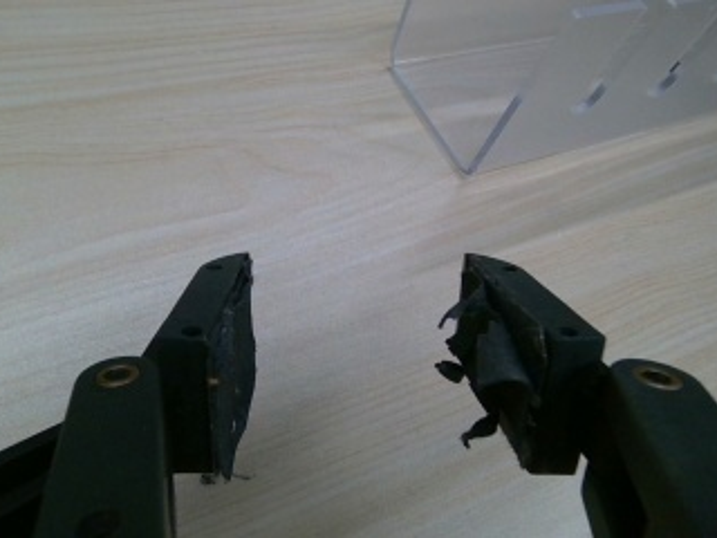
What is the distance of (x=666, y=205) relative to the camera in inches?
8.41

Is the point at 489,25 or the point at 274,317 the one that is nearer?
the point at 274,317

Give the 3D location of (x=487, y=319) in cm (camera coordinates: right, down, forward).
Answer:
(2.4, 0.9, 9.3)

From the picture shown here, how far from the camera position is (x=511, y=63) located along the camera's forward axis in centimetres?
23.4

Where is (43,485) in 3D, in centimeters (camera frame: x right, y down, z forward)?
(-4.0, 2.8, 5.8)

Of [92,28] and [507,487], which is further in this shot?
[92,28]

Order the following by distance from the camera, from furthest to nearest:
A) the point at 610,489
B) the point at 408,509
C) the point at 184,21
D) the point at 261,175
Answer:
the point at 184,21 > the point at 261,175 > the point at 408,509 > the point at 610,489

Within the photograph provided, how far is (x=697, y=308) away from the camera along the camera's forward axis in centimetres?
18.8

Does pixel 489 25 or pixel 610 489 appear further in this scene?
pixel 489 25

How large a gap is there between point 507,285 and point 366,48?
0.163 metres

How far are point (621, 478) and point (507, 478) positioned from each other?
0.245 ft

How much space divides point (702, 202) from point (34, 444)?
0.252 metres

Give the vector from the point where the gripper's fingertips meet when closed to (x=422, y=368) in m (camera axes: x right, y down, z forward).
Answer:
(0.019, 0.023, 0.035)

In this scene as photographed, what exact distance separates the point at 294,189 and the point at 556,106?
0.095m

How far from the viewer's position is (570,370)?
0.249ft

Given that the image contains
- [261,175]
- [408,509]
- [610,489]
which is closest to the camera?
[610,489]

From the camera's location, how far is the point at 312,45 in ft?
0.688

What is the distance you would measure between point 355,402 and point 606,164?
0.511ft

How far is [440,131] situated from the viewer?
0.200m

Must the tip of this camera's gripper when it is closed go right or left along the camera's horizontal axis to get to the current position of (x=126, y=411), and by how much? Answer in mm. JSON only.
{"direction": "left", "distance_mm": 29}

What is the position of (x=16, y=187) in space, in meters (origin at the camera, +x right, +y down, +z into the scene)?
(-0.108, -0.026, 0.142)

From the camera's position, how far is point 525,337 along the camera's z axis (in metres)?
0.082

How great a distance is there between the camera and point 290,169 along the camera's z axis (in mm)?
173

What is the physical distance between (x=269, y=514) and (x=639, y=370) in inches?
3.51

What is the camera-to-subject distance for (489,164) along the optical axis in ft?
0.626

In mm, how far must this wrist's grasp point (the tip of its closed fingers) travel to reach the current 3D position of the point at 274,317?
41

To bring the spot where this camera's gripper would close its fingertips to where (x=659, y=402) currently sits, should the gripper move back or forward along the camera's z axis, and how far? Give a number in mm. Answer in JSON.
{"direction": "back", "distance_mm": 46}
